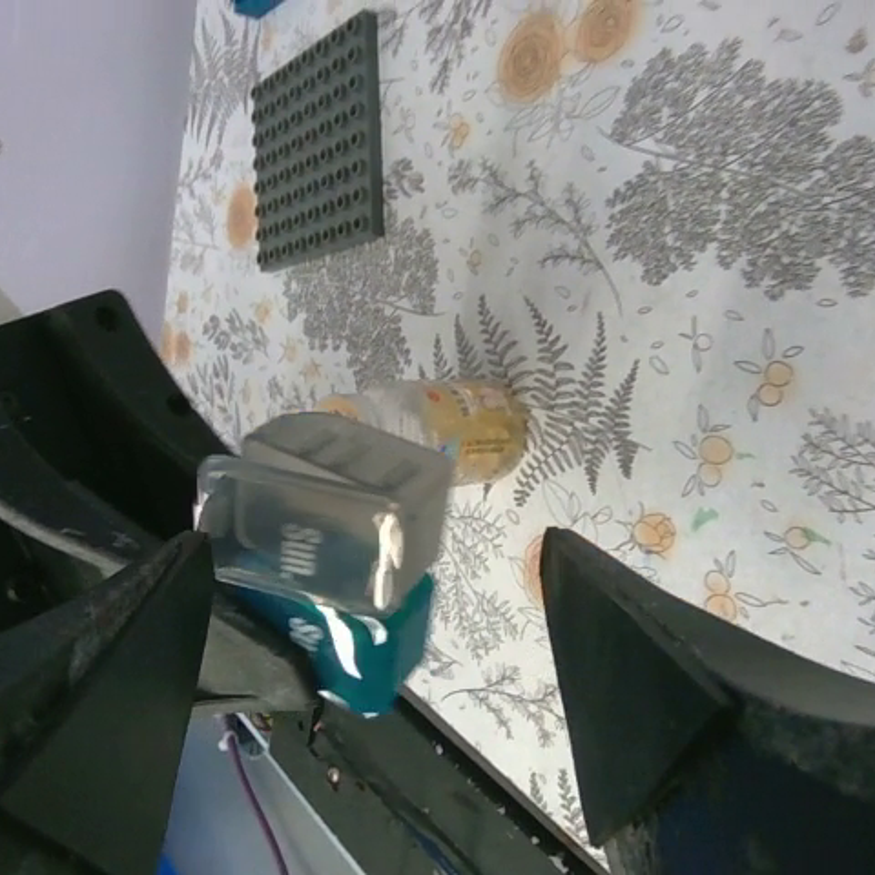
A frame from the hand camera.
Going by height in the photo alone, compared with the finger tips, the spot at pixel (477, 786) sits lower.
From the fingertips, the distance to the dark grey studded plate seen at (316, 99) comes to 40.5 centimeters.
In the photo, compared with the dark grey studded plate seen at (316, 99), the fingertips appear lower.
